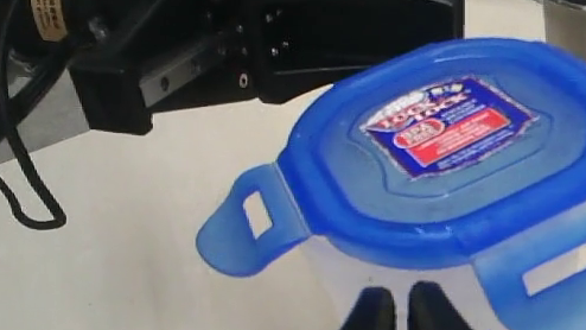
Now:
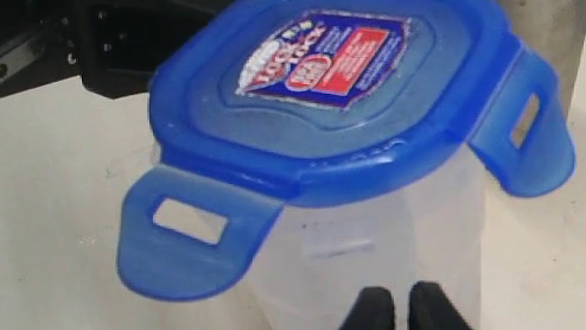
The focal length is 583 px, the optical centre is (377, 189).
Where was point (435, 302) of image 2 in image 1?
on the gripper
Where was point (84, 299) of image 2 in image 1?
[190, 325]
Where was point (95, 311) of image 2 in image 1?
out of view
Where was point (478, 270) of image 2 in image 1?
hidden
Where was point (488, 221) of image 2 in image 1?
out of view
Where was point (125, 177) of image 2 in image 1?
hidden
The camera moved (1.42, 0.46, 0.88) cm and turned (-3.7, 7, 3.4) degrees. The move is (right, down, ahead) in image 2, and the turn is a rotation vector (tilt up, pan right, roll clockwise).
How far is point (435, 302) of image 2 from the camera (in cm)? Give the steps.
Same point in image 1: it moves with the camera, so can't triangulate
Depth by eye ≈ 10.5 cm
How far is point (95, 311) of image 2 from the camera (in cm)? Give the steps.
Same point in image 1: out of view, so can't triangulate
Depth by eye ≈ 31.5 cm
